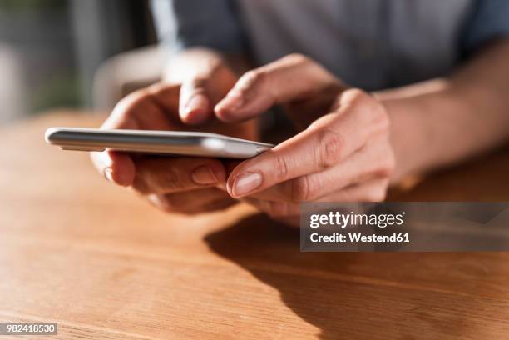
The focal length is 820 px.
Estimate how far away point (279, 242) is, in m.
0.578
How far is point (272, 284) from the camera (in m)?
0.513
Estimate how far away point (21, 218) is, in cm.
64.4
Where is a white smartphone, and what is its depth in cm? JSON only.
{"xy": [155, 142], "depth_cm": 44.1}
